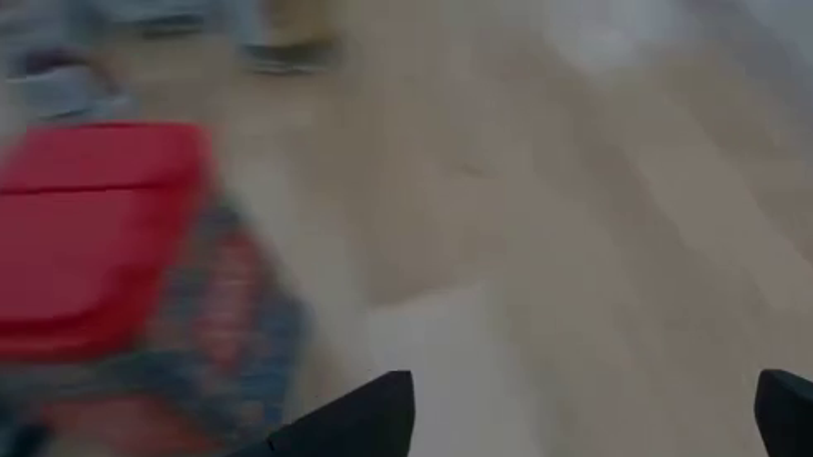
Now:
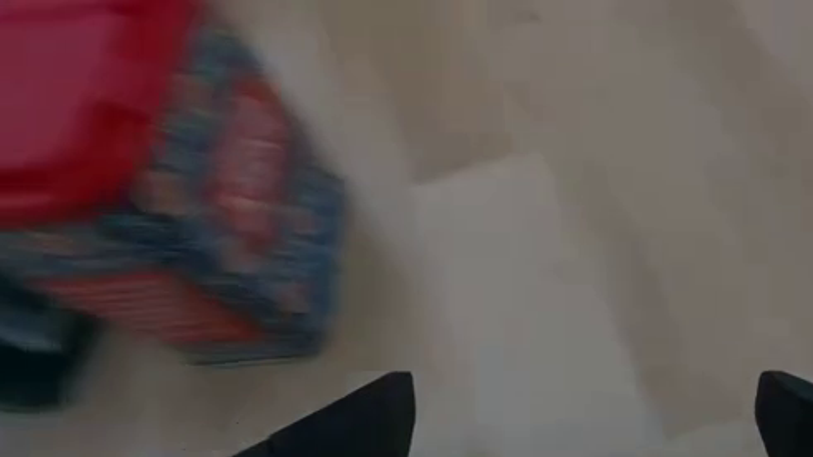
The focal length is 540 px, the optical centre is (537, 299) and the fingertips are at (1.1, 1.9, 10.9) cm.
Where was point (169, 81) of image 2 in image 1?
[174, 247]
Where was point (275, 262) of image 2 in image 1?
[240, 384]
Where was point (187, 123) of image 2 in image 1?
[183, 275]
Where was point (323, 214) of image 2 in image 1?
[283, 336]
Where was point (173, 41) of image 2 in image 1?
[181, 215]
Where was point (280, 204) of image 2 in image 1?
[248, 332]
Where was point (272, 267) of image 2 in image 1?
[237, 388]
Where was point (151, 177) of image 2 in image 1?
[148, 324]
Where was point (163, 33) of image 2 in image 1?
[174, 210]
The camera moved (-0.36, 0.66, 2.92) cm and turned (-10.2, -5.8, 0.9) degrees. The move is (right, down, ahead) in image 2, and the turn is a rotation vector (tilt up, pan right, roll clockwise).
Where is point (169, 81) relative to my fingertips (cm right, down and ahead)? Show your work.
Same point in image 1: (174, 247)
Lens distortion: small
Corrected for the turn = (174, 247) rotated by (10.2, 5.8, -0.9) degrees = (237, 159)
Shift in y = 159 - 81 = 78 px
Pixels from centre = 159 - 299 = -140 px
Depth = (focal length × move down - pixels from centre × move ahead) / shift = (540 × 0.66 - (-140) × 2.92) / 78 = (356.4 - (-408.8)) / 78 = 765.2 / 78 = 9.8 cm
Right of the camera = (x - centre x) × depth / focal length = (169 - 537) × 9.8 / 540 = -6.7 cm
Down from the camera = (y - centre y) × depth / focal length = (81 - 299) × 9.8 / 540 = -4.0 cm
Offset = (right, down, depth) - fingertips = (-6.7, -4.0, 9.8) - (1.1, 1.9, 10.9) = (-7.8, -5.9, -1.1) cm
Is that point where the fingertips would close? no
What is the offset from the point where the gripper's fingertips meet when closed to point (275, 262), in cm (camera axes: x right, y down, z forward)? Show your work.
Same point in image 1: (240, 384)
Lens distortion: small
Corrected for the turn = (240, 384) rotated by (10.2, 5.8, -0.9) degrees = (311, 289)
Shift in x = 311 - 275 = 36 px
Pixels from centre = 311 - 537 = -226 px
Depth = (focal length × move right - pixels from centre × move ahead) / shift = (540 × (-0.36) - (-226) × 2.92) / 36 = (-194.4 - (-659.92)) / 36 = 465.52 / 36 = 12.9 cm
Right of the camera = (x - centre x) × depth / focal length = (275 - 537) × 12.9 / 540 = -6.3 cm
Down from the camera = (y - centre y) × depth / focal length = (262 - 299) × 12.9 / 540 = -0.9 cm
Offset = (right, down, depth) - fingertips = (-6.3, -0.9, 12.9) - (1.1, 1.9, 10.9) = (-7.4, -2.8, 2.0) cm
Is that point where the fingertips would close? no
